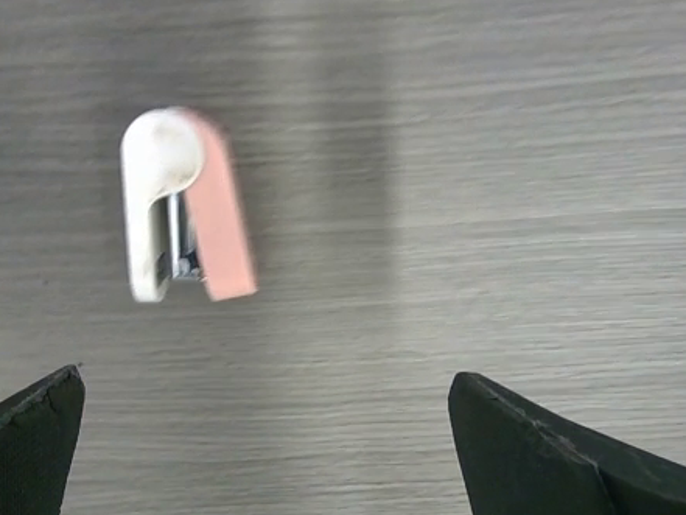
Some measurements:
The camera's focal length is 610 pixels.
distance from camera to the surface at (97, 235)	22.2 cm
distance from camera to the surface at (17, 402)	11.1 cm
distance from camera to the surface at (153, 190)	19.2 cm
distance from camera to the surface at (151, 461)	24.7 cm
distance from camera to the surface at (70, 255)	22.3 cm
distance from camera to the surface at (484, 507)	12.6 cm
